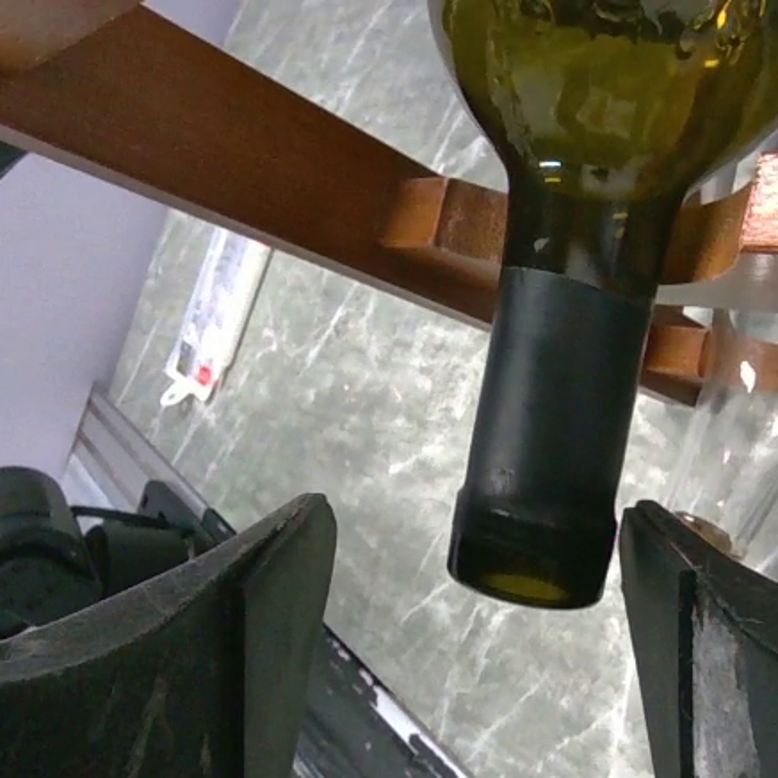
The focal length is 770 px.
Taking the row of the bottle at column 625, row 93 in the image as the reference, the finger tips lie below it.
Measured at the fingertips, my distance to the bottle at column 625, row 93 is 8cm.
